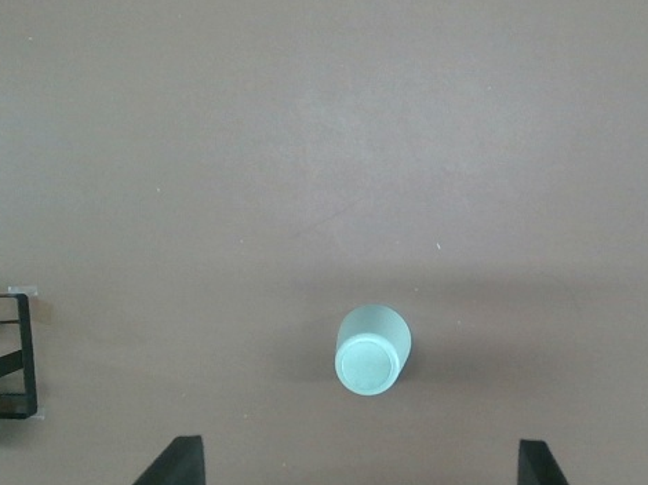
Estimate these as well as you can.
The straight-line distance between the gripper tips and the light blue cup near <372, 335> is 294 millimeters.
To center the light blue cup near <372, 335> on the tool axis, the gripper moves 11 millimeters to the left and 40 millimeters down.
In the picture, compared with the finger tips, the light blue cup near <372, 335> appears higher.
